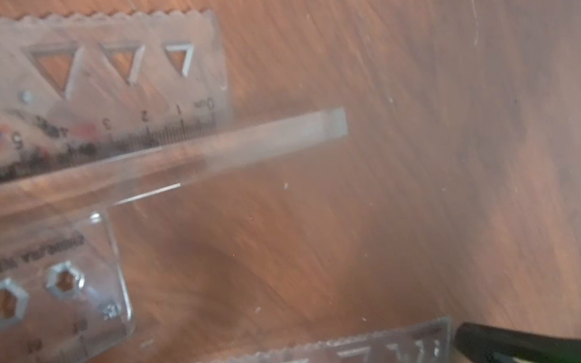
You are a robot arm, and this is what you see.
In the comparison between the point at (355,40) and the point at (534,196), the closer to the camera is the point at (355,40).
The distance from the point at (308,282) to the point at (256,269) is 0.022 m.
The point at (268,346) has a depth from the camera of 0.119 m.
From the lens, the point at (351,138) is about 0.143 m away.
The point at (308,282) lies at roughly 0.130 m from the camera.
In this image, the depth of the point at (256,269) is roughly 0.116 m.
The range from the camera to the point at (366,213) is 0.150 m.
